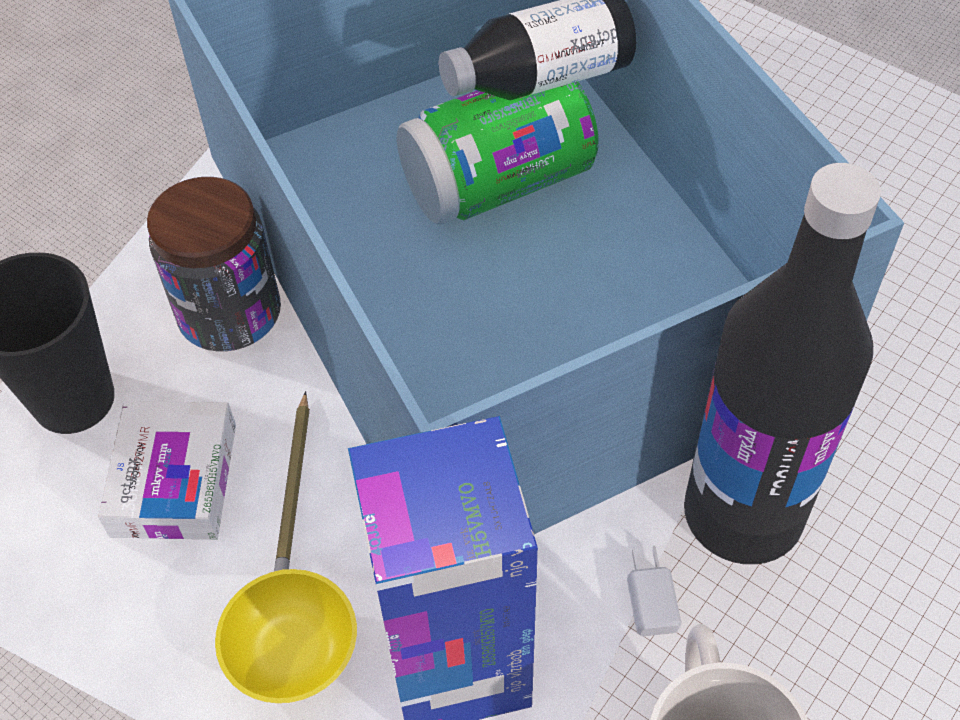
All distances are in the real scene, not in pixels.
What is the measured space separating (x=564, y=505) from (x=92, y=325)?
31.2 centimetres

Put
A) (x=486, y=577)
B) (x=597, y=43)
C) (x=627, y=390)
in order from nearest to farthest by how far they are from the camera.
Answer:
(x=486, y=577)
(x=627, y=390)
(x=597, y=43)

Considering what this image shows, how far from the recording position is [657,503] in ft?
2.68

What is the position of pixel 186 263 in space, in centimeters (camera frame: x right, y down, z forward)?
(-18.5, -6.1, 81.0)

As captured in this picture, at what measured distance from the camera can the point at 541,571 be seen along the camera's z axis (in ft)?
2.60

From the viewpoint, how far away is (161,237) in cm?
81.2

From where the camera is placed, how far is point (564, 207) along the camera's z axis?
0.95 metres

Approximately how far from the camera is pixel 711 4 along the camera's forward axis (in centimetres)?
108.3

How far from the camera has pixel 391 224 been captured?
3.116ft

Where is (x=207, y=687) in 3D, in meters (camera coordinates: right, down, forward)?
(-0.160, 0.192, 0.756)

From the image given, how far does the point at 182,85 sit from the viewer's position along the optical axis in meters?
2.00

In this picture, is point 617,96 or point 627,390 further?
point 617,96

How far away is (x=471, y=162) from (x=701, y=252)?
0.591 ft

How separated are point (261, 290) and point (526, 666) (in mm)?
319

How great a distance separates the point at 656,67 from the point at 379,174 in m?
0.22

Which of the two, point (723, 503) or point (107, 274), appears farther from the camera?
point (107, 274)

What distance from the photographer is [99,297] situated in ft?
3.02
